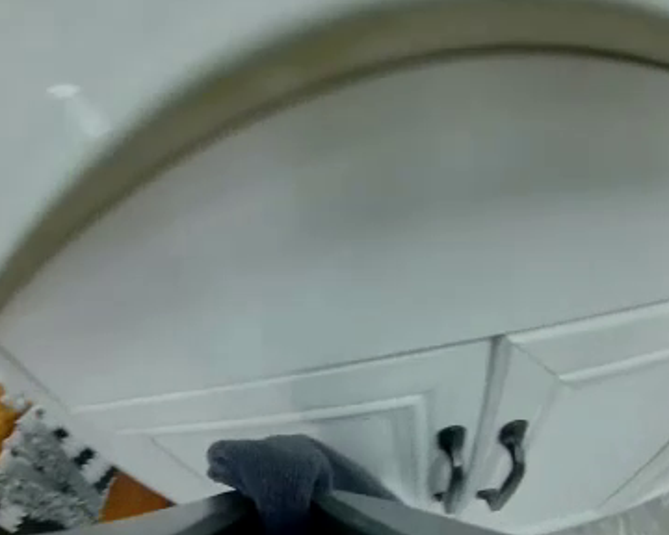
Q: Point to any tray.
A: I don't see any tray in this image.
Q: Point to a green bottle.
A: I don't see any green bottle in this image.
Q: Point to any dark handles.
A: (x=515, y=448)
